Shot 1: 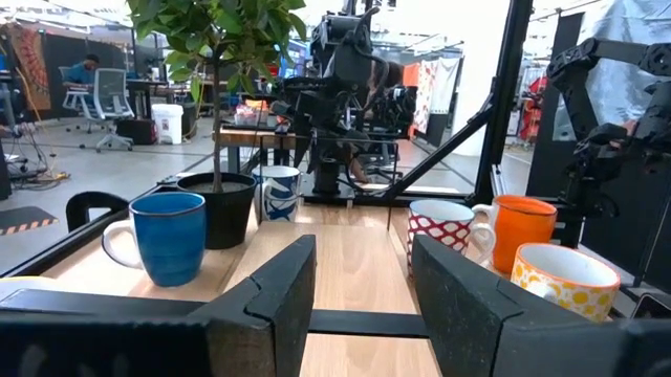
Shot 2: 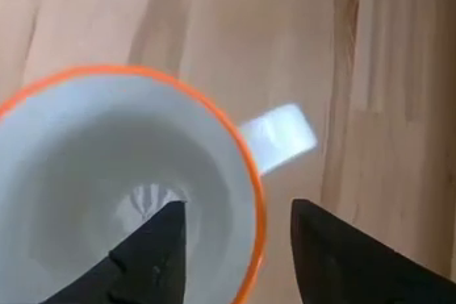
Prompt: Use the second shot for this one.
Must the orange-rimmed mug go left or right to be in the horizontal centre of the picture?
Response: right

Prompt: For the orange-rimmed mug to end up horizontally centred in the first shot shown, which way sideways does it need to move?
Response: left

